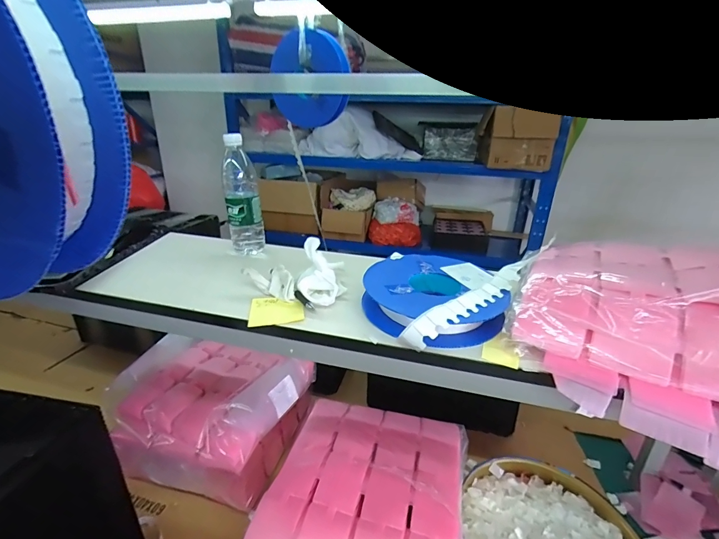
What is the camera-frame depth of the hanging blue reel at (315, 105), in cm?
84.5
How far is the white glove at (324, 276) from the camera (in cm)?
56.3
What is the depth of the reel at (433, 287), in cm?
52.9
